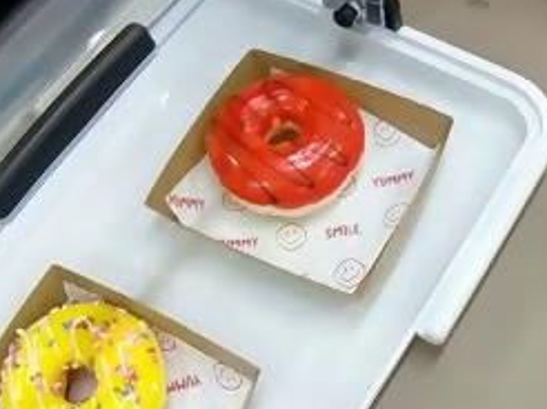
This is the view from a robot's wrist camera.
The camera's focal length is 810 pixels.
The camera sees the red glazed donut at <290, 136> at a depth of 48.8 centimetres.
The breadth of the red glazed donut at <290, 136> is about 9.2 centimetres.
